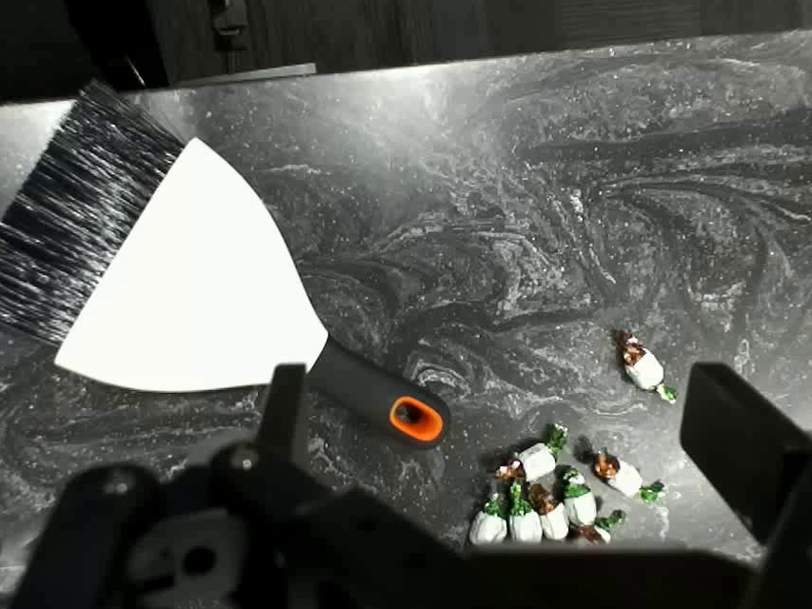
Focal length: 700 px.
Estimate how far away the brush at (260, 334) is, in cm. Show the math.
Real span ≈ 28.1 cm
Edges: (22, 186), (435, 443)
Apparent span = √((435 - 22)² + (443 - 186)²) = 486 px
Distance = focal length × real span / apparent span = 700 × 28.1 / 486 = 40.5 cm
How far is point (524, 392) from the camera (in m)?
0.472
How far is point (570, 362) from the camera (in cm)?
47.7
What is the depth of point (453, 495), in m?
0.467
